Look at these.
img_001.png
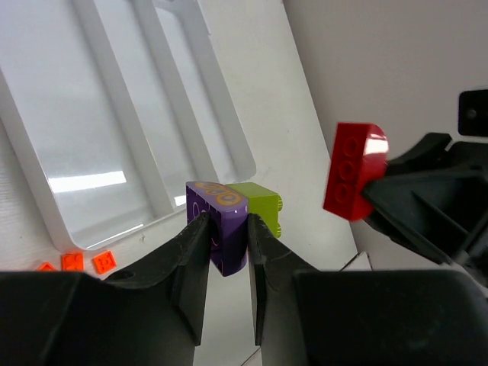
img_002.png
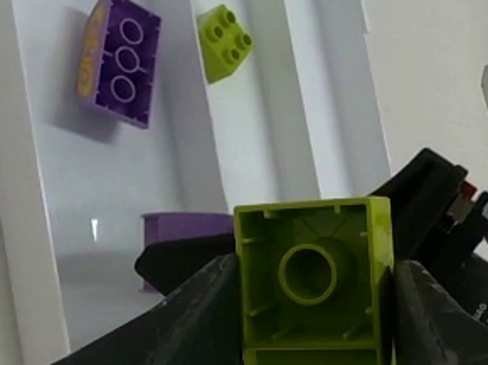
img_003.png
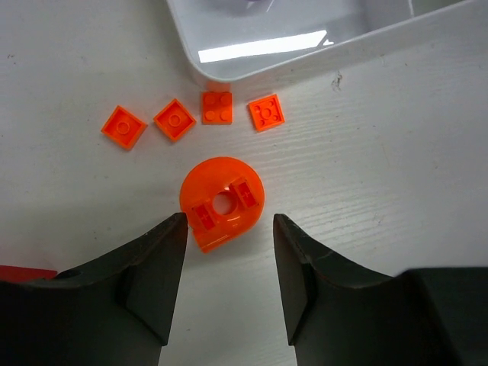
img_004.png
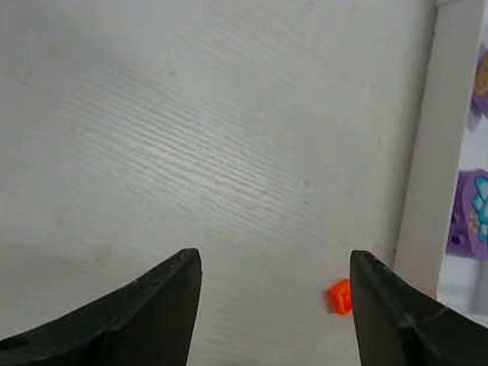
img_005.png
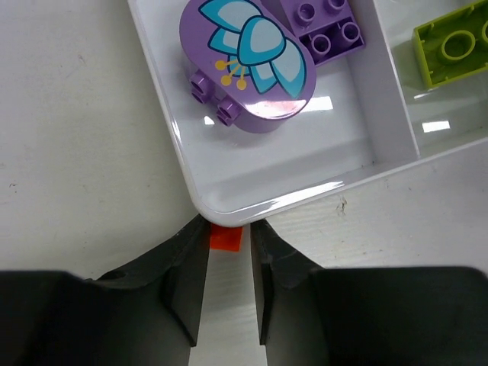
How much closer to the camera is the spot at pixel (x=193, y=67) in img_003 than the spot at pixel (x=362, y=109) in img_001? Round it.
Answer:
58 cm.
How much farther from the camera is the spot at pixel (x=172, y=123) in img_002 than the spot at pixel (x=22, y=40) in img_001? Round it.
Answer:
11 cm.
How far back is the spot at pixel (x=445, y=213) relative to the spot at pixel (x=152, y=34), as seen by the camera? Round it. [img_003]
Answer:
Approximately 4 cm.
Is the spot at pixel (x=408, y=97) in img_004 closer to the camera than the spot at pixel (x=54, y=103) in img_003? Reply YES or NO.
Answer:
NO.
